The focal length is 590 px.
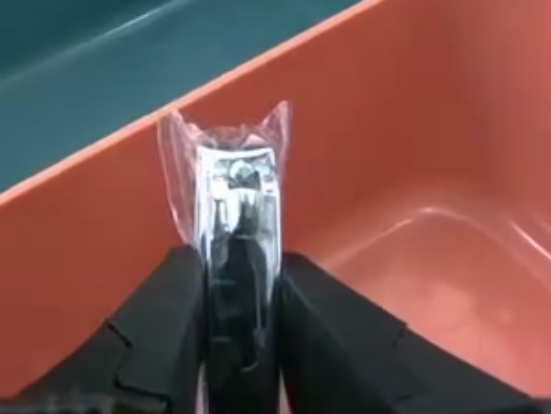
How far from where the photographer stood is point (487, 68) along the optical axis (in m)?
0.16

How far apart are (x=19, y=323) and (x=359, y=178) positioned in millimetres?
104

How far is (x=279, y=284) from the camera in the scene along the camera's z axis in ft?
0.32

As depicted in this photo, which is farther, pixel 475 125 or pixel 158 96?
pixel 158 96

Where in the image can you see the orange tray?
[507, 231]

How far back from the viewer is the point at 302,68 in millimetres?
142

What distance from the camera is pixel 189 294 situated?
0.09 meters

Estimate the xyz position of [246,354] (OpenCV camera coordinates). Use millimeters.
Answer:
(-5, 23, 94)

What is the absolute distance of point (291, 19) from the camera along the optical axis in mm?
251

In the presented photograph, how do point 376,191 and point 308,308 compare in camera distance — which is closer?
point 308,308

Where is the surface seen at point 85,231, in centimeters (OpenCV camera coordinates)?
(-4.5, 0.6, 13.6)

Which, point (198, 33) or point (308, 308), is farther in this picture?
point (198, 33)

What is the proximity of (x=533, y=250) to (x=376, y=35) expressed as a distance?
8.4 centimetres

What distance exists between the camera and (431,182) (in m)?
0.20

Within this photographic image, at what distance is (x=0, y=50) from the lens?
9.26 inches

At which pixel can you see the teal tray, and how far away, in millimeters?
(48, 2), 234 millimeters

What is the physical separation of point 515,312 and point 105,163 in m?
0.12

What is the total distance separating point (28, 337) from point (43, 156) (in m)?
0.10

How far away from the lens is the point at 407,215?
0.645ft
